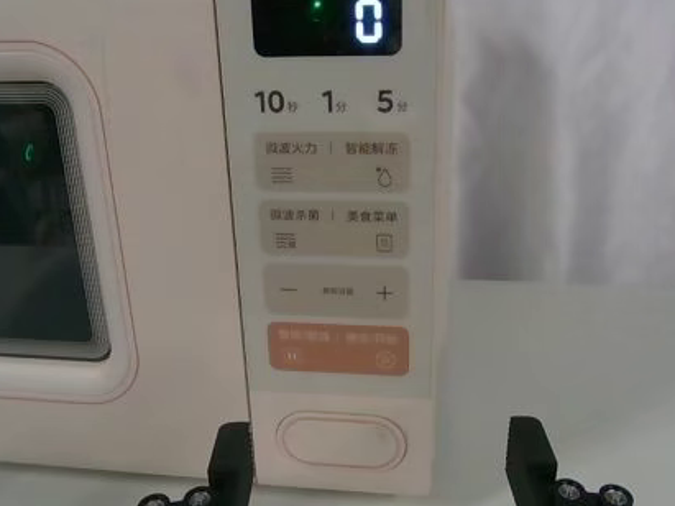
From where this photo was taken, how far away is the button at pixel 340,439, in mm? about 283 millimetres
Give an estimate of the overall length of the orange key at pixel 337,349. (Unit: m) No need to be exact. about 0.06 metres
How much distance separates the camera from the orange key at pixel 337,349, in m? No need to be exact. about 0.27 metres
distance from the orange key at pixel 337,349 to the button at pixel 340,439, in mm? about 46 millimetres
